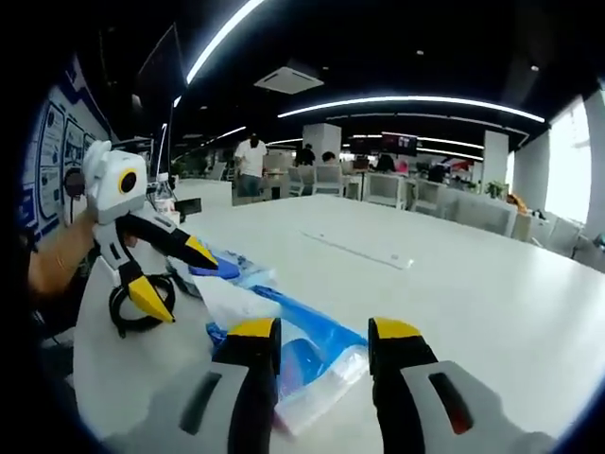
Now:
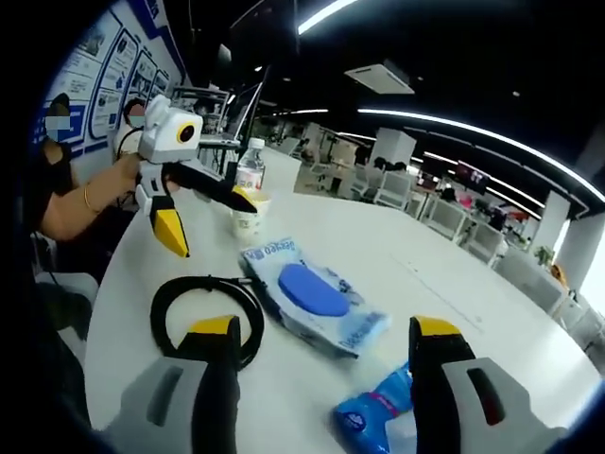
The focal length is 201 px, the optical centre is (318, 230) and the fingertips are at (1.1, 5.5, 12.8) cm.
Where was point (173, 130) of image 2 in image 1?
[113, 183]
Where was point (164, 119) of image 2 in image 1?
[104, 170]
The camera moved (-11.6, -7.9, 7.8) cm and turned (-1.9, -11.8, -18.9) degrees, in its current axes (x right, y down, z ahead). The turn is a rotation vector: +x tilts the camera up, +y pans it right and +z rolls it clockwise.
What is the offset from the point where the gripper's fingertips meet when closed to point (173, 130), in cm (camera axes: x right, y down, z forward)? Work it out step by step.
Same point in image 1: (113, 183)
Lens distortion: too large to triangulate
Depth by eye ~ 15.8 cm
Right of the camera ~ -16.1 cm
Down from the camera ~ -11.1 cm
Offset = (right, down, depth) - fingertips = (-16.1, -11.1, 15.8) - (1.1, 5.5, 12.8) = (-17.2, -16.6, 3.0) cm
Between the fingers? no
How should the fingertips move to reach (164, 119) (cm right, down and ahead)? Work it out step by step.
Same point in image 1: (104, 170)
Lens distortion: too large to triangulate
Depth by eye ~ 14.6 cm
Right of the camera ~ -17.0 cm
Down from the camera ~ -12.3 cm
Offset = (right, down, depth) - fingertips = (-17.0, -12.3, 14.6) - (1.1, 5.5, 12.8) = (-18.1, -17.8, 1.8) cm
Between the fingers? no
